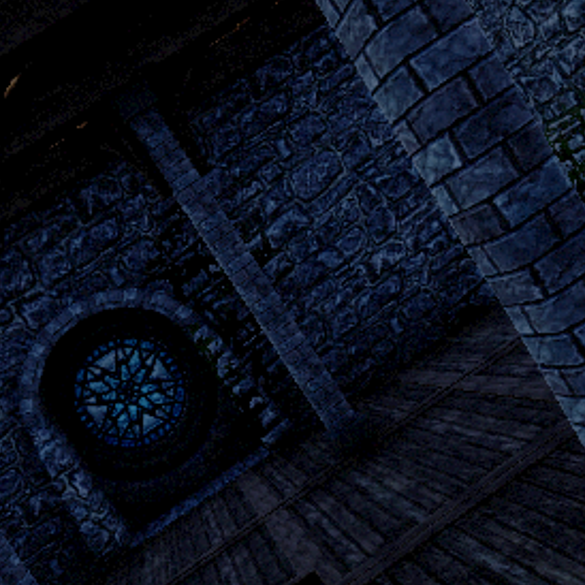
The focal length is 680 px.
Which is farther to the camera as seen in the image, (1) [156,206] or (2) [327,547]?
(1) [156,206]

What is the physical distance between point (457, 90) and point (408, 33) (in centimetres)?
28

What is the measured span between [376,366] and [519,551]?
7.13 meters

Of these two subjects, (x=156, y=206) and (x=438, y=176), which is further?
(x=156, y=206)

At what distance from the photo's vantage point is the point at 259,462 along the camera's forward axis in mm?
11348

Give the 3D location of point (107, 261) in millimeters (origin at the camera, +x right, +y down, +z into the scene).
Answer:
(-3063, -477, 11128)

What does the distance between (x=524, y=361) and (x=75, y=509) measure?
23.2 ft

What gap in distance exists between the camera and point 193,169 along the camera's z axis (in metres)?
8.75

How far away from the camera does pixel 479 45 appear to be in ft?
9.25

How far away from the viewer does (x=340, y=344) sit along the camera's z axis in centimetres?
1182

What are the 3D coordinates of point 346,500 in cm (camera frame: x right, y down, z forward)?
(60, 236, 755)

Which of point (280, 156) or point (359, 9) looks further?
point (280, 156)

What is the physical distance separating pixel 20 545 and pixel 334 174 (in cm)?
812

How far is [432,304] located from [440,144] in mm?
9603

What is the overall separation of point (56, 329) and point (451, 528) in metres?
7.38

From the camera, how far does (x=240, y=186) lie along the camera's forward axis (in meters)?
11.7

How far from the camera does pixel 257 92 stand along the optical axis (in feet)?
39.0

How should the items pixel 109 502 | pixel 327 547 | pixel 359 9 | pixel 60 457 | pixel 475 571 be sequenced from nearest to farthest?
pixel 359 9 → pixel 475 571 → pixel 327 547 → pixel 60 457 → pixel 109 502

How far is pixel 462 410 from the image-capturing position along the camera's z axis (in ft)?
26.9

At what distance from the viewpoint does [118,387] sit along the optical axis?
39.6 feet

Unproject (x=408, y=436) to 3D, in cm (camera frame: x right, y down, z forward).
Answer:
(140, 179, 839)

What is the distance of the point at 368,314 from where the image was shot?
12.0 m

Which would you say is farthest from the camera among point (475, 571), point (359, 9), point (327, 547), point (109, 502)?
point (109, 502)
